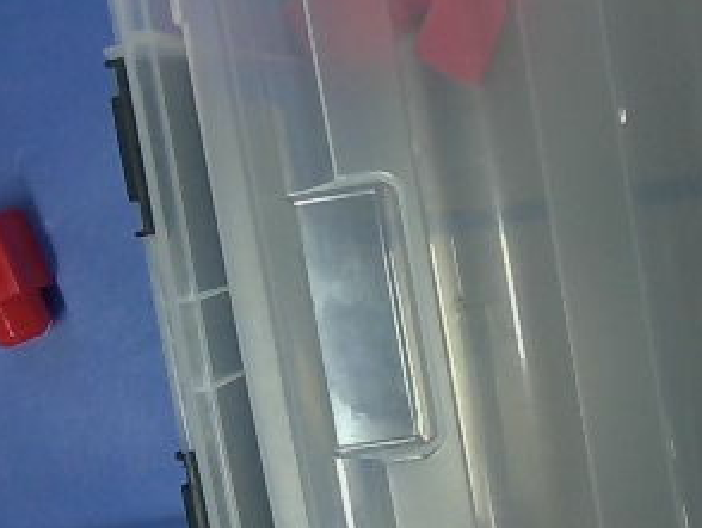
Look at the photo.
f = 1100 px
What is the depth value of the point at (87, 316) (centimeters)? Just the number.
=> 50.7
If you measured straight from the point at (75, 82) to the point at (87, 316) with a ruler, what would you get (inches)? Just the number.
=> 4.0
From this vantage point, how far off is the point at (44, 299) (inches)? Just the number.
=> 20.0
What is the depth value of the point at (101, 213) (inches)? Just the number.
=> 19.8
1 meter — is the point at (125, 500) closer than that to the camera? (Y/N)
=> Y
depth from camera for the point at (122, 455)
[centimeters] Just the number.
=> 51.0
